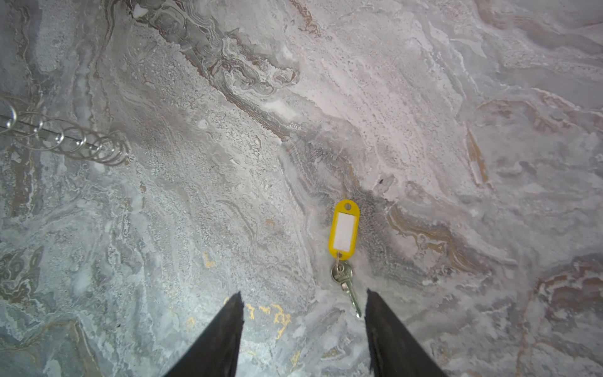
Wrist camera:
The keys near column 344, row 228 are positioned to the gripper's right.
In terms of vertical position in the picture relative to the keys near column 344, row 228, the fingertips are further down.
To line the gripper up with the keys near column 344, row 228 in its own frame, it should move 1.5 inches to the right and 1.1 inches down.
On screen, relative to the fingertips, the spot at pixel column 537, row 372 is lower.
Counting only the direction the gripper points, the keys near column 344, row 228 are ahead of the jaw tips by 3.3 inches.
